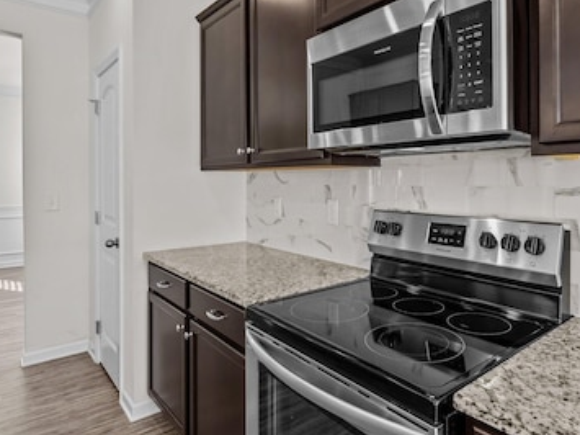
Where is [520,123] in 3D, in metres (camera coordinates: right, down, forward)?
(0.57, -0.23, 0.96)

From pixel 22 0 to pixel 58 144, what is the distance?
3.35ft

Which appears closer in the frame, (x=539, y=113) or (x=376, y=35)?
(x=539, y=113)

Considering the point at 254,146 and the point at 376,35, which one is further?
the point at 254,146

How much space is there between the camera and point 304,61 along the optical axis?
67.6 inches

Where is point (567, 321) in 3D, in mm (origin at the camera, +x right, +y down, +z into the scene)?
(803, 297, 1158)

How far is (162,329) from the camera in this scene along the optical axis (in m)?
2.34

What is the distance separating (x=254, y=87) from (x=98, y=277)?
202 centimetres

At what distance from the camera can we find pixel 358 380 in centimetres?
103

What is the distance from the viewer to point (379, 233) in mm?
1729

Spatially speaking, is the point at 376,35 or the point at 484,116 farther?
the point at 376,35

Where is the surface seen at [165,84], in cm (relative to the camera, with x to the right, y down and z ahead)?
(-70, -78, 252)

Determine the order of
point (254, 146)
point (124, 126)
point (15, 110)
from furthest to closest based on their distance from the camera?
point (15, 110), point (124, 126), point (254, 146)

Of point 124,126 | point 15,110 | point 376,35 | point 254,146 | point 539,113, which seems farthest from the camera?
point 15,110

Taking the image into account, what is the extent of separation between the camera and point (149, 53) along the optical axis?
2.44 metres

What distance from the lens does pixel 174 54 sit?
2.53 m

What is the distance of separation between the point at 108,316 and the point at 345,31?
102 inches

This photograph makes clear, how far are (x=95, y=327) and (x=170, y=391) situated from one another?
1410 millimetres

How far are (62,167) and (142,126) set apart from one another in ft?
4.30

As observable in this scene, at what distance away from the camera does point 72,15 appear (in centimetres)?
333

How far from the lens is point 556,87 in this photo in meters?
0.88

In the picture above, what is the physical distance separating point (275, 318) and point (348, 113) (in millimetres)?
700

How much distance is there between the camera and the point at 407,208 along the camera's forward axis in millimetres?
1710
